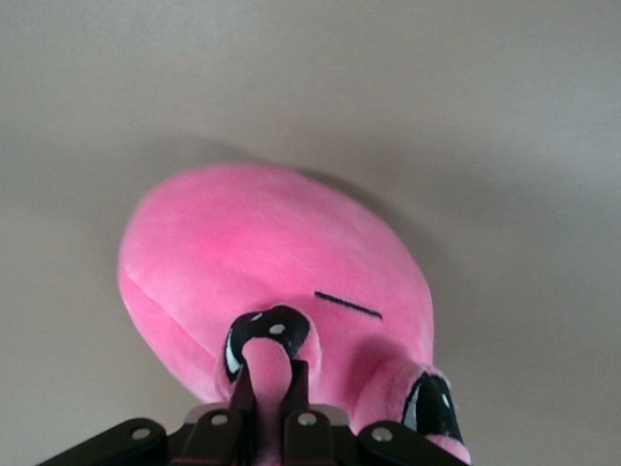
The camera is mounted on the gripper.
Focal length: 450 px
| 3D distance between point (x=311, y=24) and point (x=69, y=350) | 31.1 centimeters |
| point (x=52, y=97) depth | 29.5 centimeters |
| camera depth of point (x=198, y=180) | 29.4 centimeters |
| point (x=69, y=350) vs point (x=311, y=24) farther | point (x=69, y=350) |
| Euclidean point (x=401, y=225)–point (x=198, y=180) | 14.6 centimeters |
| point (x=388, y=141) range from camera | 30.7 centimeters |
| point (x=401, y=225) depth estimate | 32.6 centimeters |
